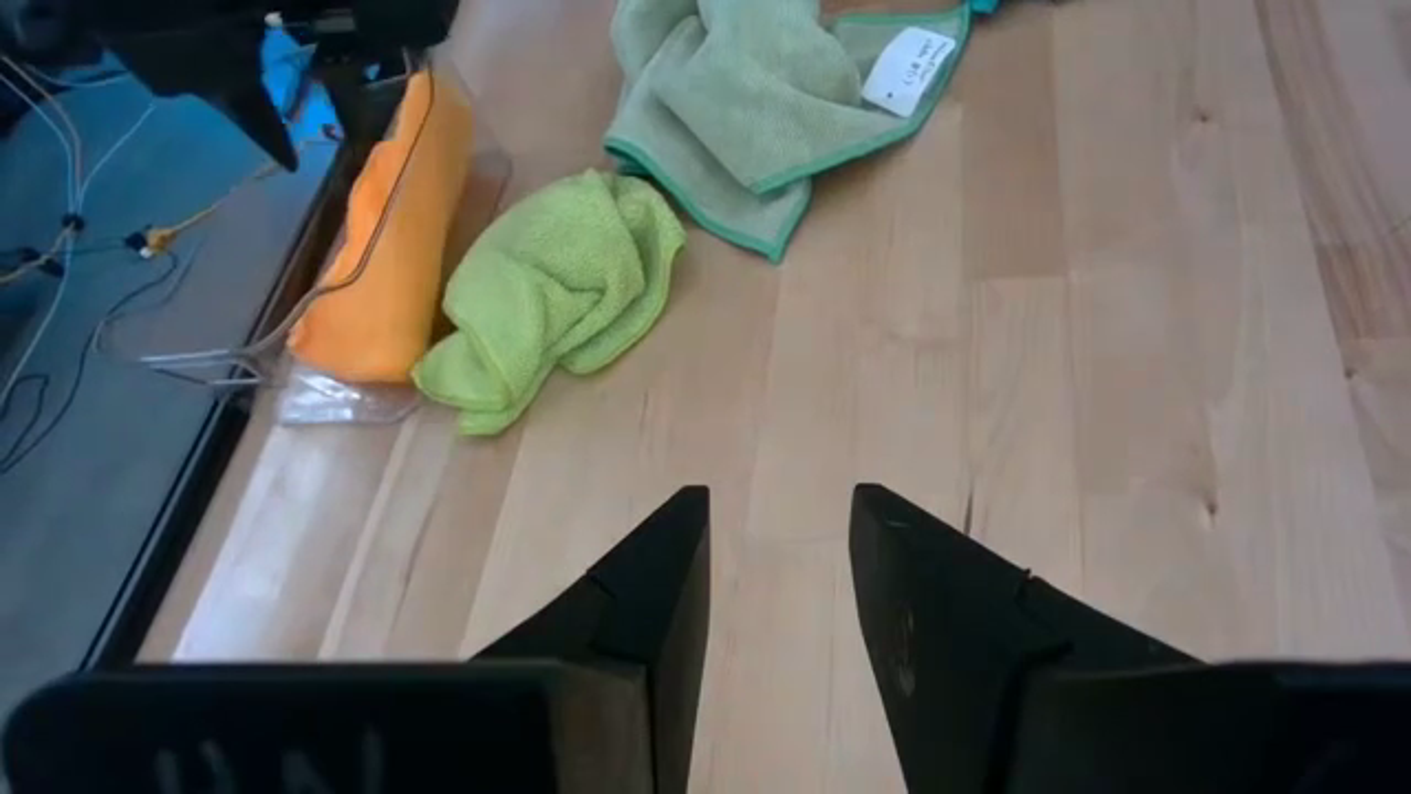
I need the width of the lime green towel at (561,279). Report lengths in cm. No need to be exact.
11
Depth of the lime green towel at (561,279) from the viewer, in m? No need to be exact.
0.41
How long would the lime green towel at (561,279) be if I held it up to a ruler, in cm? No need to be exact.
18
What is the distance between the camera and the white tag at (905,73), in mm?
411
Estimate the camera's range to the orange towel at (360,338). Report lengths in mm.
431
